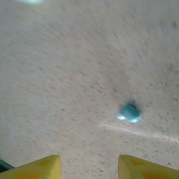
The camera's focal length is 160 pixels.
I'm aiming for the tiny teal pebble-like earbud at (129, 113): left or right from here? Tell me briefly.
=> I'd say right.
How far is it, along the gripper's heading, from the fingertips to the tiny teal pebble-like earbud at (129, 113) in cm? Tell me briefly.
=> I'd say 8.8 cm.
